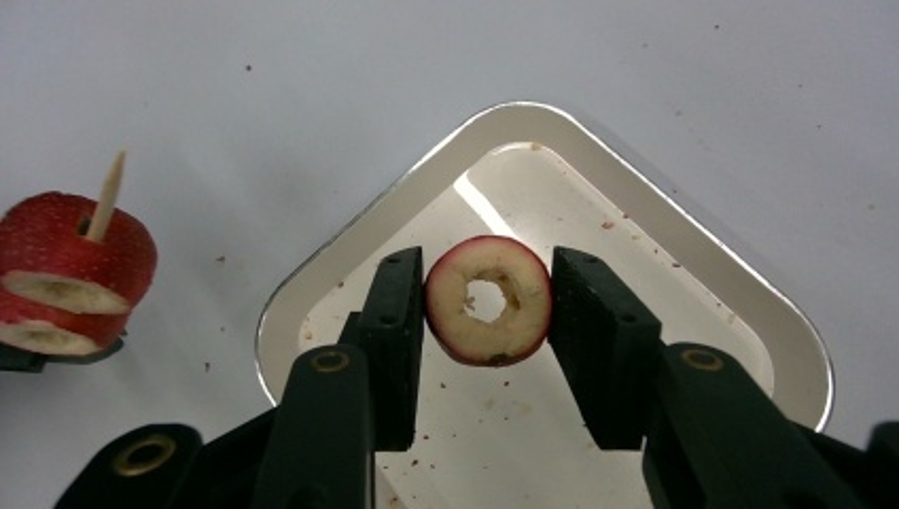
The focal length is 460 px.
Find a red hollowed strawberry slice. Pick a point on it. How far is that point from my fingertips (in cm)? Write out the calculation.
Where the fingertips would meet: at (485, 281), depth: about 11.2 cm
Red hollowed strawberry slice: at (490, 259), depth: about 8.3 cm
Ahead = object depth - fingertip depth = 8.3 - 11.2 = -2.9 cm
Right of the fingertips: about -0.1 cm
Down from the fingertips: about -0.6 cm
Total distance = sqrt(ahead^2 + right^2 + down^2) = sqrt((-2.9)^2 + (-0.1)^2 + (-0.6)^2) = 3.0 cm
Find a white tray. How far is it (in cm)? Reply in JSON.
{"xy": [522, 179], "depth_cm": 18.4}
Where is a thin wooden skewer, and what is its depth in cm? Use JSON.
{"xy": [104, 208], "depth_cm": 10.4}
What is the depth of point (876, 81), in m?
0.167
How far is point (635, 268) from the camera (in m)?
0.166
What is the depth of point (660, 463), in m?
0.064
